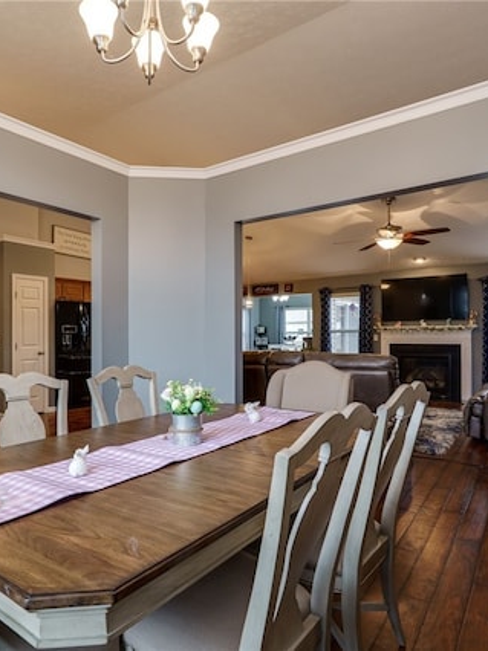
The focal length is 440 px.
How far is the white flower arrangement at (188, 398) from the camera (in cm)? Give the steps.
Edges: (160, 397), (215, 398)
Physical size ≈ 21.8 cm
Size in pixels = sqrt((215 - 160)^2 + (398 - 397)^2) = 55 px
Depth = focal length * physical size / size in pixels = 440 * 21.8 / 55 = 174.4 cm
